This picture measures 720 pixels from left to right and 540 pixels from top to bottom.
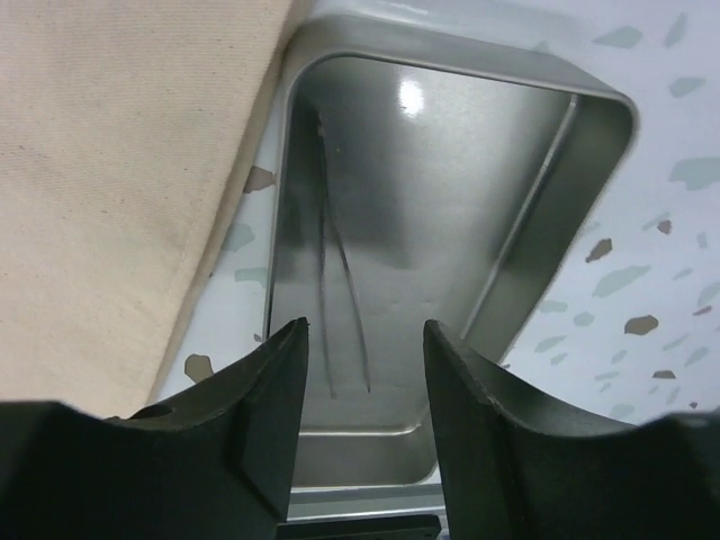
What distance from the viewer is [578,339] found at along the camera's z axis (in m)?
0.213

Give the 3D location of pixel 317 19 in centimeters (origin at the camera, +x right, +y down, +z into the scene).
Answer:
(-1.2, -6.2, 10.6)

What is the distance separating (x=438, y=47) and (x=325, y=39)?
26 millimetres

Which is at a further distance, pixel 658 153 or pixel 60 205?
pixel 658 153

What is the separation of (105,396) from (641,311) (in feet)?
0.799

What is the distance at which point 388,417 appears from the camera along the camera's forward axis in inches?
9.30

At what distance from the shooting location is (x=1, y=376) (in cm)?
17.1

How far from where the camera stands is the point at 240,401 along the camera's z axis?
8.0 cm

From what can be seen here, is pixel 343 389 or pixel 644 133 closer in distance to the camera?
pixel 644 133

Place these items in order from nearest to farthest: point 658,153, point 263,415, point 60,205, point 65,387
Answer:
point 263,415, point 60,205, point 658,153, point 65,387

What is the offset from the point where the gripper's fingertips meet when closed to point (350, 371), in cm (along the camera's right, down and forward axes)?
(-0.7, 2.6, 5.5)

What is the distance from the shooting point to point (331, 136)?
0.420 ft

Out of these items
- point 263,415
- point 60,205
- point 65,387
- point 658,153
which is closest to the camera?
point 263,415

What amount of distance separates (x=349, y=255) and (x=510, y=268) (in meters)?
0.061

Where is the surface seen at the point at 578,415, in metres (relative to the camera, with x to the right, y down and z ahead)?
(0.034, 0.022, 0.070)

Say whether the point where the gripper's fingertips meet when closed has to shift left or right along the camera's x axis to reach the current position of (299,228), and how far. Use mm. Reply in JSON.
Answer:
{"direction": "left", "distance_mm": 22}

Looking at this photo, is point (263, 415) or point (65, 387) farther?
point (65, 387)

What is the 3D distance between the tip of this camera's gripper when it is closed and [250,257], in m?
0.047

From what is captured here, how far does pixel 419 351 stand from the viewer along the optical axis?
202 millimetres

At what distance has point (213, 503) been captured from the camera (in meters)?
0.064

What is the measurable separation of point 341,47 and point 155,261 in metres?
0.094

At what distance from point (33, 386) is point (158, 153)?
0.126 meters

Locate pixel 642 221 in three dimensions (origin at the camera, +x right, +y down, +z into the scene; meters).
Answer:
(0.104, -0.021, 0.167)

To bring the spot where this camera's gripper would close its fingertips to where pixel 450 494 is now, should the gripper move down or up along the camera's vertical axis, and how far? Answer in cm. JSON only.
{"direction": "down", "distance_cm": 3.4}

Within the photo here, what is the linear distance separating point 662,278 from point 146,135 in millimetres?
205

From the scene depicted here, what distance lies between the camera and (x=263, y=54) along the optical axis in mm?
107

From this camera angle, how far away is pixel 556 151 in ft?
0.462
